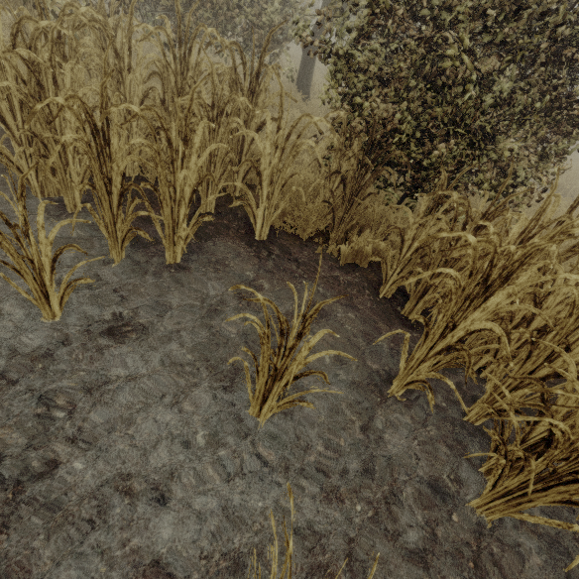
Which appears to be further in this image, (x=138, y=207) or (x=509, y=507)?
(x=138, y=207)

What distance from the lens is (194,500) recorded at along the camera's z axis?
73.5 inches

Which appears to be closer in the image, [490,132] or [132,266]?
[132,266]

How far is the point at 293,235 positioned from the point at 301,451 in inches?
107

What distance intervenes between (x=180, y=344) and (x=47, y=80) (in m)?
2.42

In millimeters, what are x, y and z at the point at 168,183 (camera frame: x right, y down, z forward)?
(-999, -871, 2624)

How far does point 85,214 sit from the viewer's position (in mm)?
3469

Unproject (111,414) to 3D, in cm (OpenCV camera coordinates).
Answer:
(-115, 81, 208)

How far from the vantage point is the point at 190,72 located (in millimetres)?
3843

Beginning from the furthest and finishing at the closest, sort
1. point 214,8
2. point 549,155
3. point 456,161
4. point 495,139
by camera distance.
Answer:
point 214,8 > point 549,155 > point 495,139 > point 456,161

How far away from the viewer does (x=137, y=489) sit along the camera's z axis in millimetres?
1831

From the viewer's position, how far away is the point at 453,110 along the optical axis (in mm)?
2947

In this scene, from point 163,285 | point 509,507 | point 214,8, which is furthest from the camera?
point 214,8

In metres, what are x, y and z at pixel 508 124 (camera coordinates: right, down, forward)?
(2.40, -1.81, 3.42)

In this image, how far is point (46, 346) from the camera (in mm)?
2305

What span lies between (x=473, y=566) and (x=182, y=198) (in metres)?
3.20

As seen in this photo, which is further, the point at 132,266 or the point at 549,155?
the point at 549,155

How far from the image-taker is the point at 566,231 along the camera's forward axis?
165 cm

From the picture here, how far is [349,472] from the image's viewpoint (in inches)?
86.0

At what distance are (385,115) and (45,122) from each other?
3249 mm

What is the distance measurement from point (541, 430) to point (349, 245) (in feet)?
8.83

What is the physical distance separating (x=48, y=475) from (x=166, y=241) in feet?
6.29

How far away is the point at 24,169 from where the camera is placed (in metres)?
3.21
